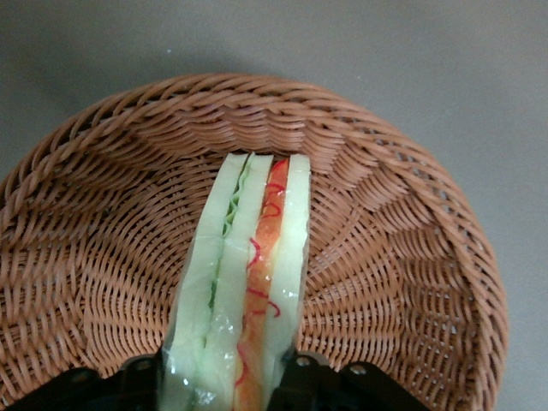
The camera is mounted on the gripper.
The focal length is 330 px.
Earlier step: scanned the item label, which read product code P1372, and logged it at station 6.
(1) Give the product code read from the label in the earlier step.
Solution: The product code read from the label was P1372.
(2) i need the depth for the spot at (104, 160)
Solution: 176 mm
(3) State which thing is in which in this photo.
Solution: The wrapped sandwich is in the wicker basket.
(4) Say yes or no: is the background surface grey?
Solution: Yes, it's grey.
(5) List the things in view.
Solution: wrapped sandwich, wicker basket, black gripper fingers
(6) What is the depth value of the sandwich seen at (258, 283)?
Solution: 142 mm
